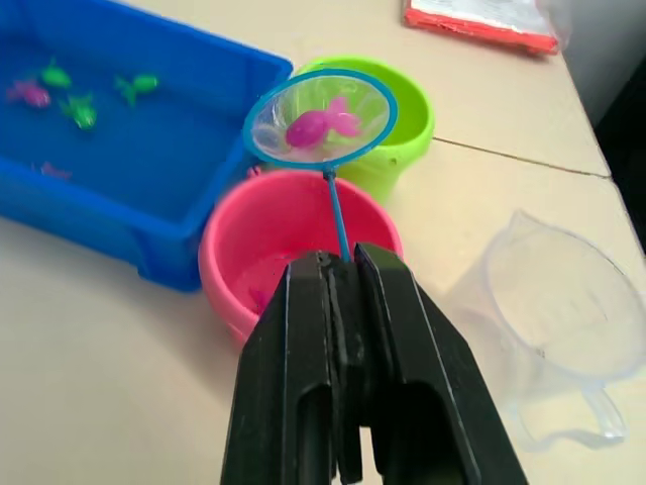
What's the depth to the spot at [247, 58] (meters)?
0.319m
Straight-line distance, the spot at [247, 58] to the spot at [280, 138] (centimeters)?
15.2cm
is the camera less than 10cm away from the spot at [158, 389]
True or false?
False
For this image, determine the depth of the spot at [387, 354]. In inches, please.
2.4in
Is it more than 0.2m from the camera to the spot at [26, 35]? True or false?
True
